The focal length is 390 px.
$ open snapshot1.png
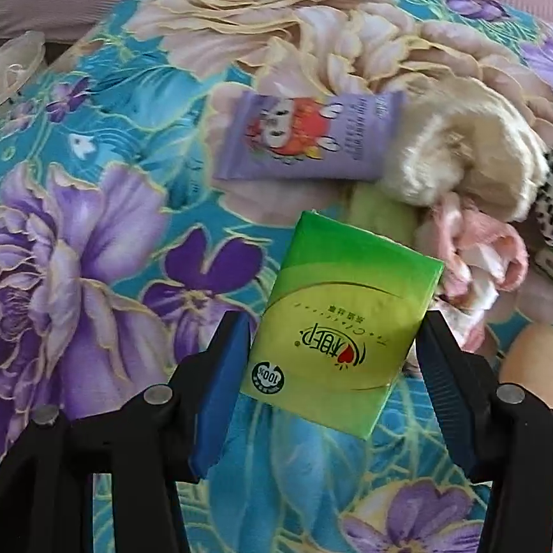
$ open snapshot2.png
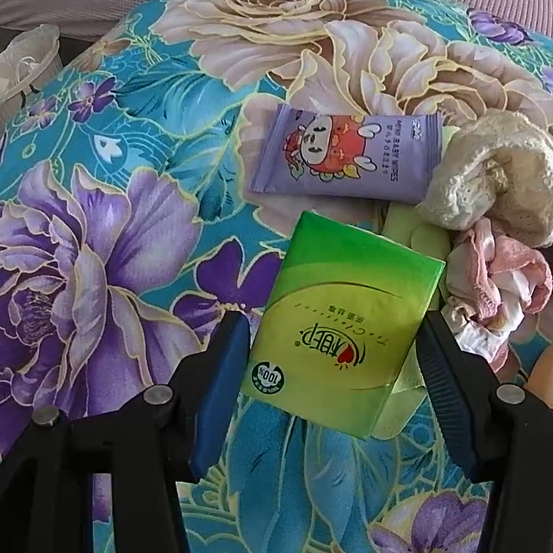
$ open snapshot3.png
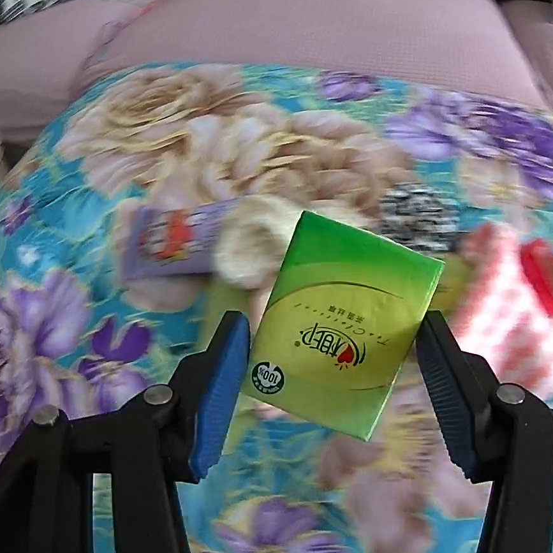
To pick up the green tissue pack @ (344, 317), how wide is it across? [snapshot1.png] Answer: Best guess: 4.6 cm.
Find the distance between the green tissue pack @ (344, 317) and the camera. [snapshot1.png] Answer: I'd say 11.4 cm.
